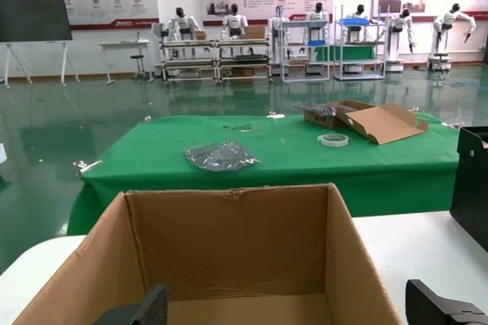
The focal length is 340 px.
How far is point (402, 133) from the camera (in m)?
1.123
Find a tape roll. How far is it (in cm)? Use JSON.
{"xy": [334, 139], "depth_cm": 108.3}
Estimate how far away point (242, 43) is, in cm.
634.4
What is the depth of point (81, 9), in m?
6.420
